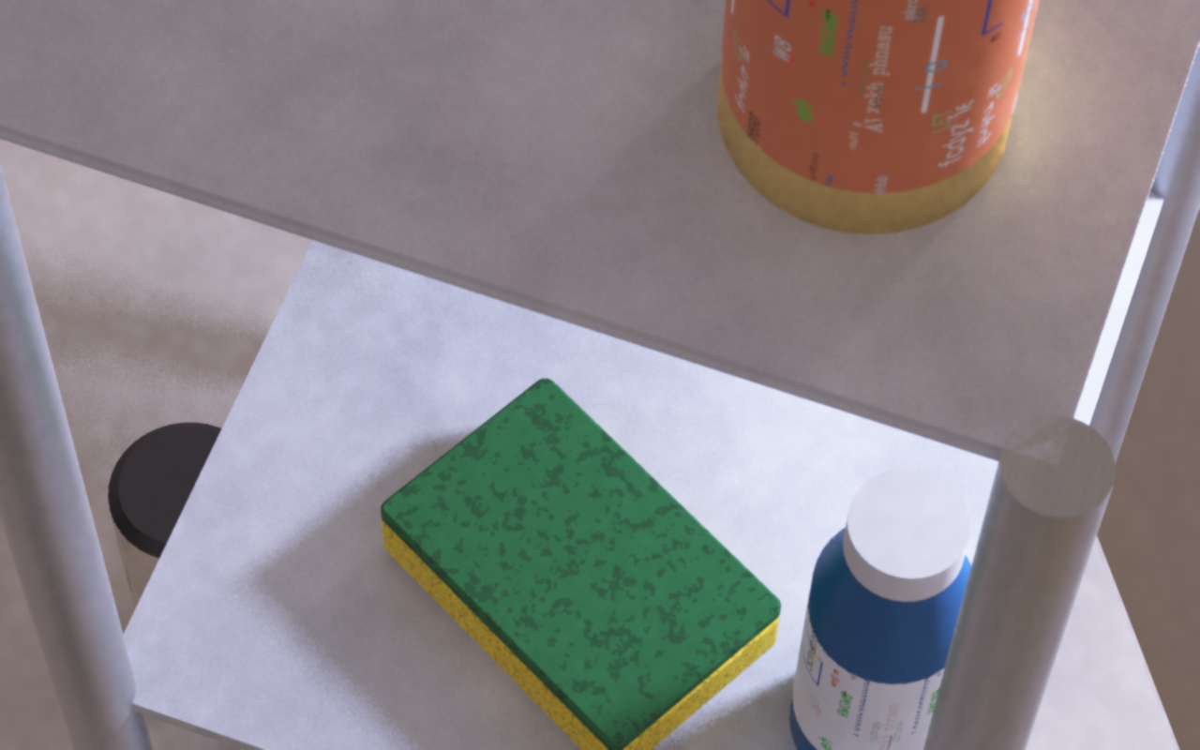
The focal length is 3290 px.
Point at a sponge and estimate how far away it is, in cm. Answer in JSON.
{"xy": [579, 573], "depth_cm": 89.9}
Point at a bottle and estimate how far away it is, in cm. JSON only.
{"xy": [881, 617], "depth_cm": 81.2}
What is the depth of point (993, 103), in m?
0.62
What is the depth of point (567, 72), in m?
0.66
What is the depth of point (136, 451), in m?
1.12
